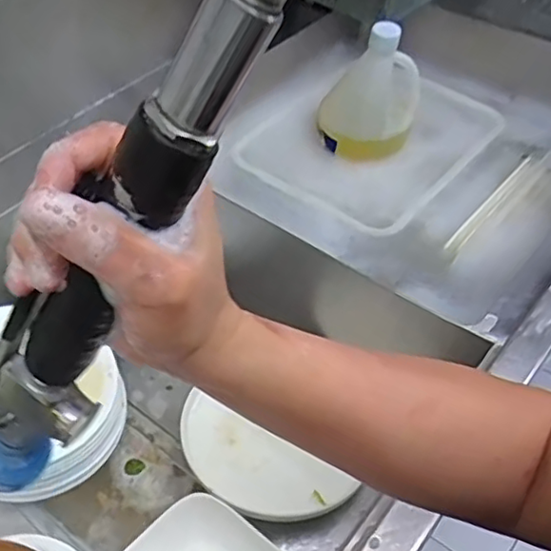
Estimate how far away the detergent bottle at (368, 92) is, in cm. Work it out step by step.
Opposite edges: (401, 30), (324, 144)
Actual size ≈ 20.7 cm
Apparent size = √((401 - 324)² + (144 - 30)²) = 138 px
Focal length ≈ 630 px
Depth = focal length · actual size / apparent size = 630 · 20.7 / 138 = 94.5 cm
